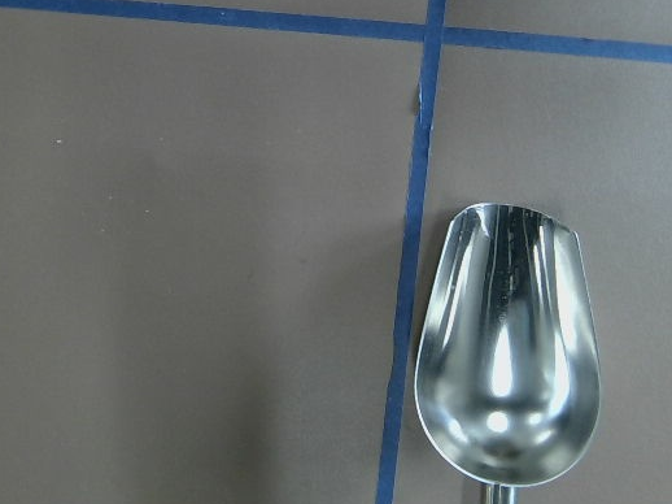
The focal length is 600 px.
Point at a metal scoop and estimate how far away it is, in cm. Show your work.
Position in the image: (509, 364)
Edges: (415, 368), (598, 368)
Apparent size = 598 - 415 = 183 px
Actual size: about 10.0 cm
Depth = focal length * actual size / apparent size = 600 * 10.0 / 183 = 32.8 cm
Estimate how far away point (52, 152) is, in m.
0.359
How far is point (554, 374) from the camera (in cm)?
33.3
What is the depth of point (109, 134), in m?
0.357
